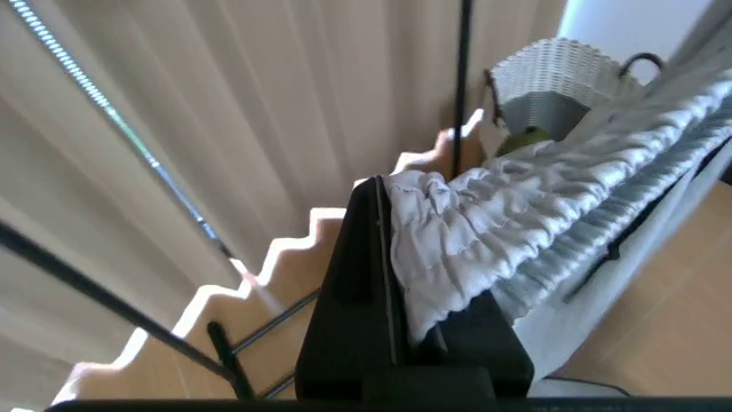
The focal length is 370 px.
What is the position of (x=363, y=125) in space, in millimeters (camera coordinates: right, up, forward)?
(2, 221, 1011)

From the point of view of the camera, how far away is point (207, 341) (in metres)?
1.03

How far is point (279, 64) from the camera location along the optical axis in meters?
0.77

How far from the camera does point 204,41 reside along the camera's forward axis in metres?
0.66

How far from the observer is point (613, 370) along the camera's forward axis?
0.89 meters

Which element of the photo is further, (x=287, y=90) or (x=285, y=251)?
(x=285, y=251)

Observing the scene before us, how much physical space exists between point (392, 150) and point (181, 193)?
607 mm

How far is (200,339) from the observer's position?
1035 millimetres

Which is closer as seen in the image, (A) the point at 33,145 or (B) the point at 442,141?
(A) the point at 33,145

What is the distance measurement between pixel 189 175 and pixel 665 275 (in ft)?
4.07

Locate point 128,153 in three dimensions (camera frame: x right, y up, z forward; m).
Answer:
(-0.444, 0.101, 0.703)

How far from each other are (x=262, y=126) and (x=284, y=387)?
649 millimetres

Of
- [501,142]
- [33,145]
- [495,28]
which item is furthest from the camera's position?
[495,28]

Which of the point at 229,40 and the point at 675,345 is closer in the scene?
the point at 229,40

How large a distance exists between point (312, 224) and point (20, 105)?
2.364 ft

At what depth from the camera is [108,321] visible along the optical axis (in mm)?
939

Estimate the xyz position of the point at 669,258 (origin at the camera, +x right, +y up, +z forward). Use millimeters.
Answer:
(857, -143, 1027)

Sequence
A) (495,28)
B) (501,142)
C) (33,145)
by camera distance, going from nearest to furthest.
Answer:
(33,145)
(501,142)
(495,28)

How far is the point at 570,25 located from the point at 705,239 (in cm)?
78.5

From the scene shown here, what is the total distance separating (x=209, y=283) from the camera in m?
1.05

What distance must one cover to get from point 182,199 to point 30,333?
18.41 inches

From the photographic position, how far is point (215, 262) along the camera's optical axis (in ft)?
3.31

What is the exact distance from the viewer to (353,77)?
2.932 ft
